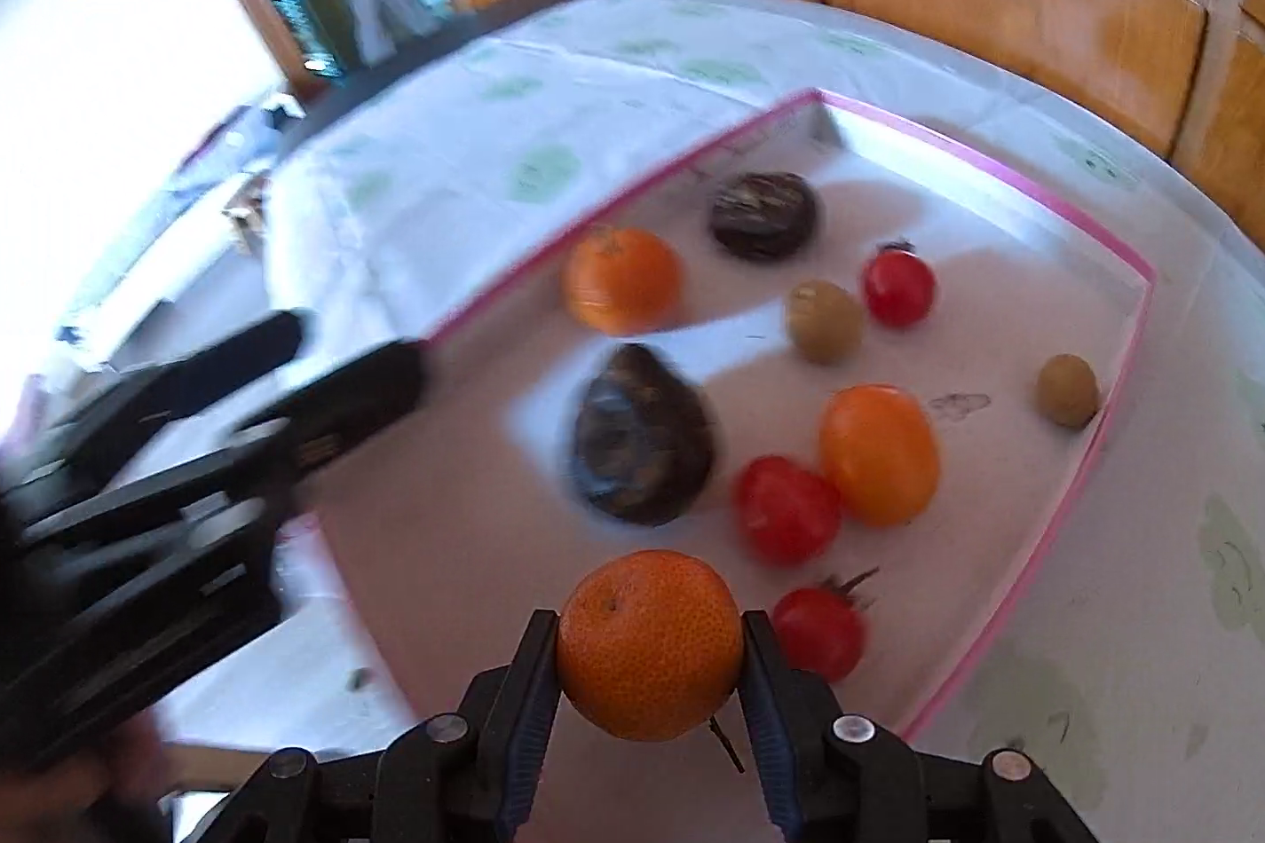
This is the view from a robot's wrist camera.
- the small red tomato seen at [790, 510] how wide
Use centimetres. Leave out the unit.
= 3.0
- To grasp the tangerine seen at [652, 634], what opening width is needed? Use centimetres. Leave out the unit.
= 3.5
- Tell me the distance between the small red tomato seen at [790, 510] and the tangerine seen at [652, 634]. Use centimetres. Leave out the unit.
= 6.1
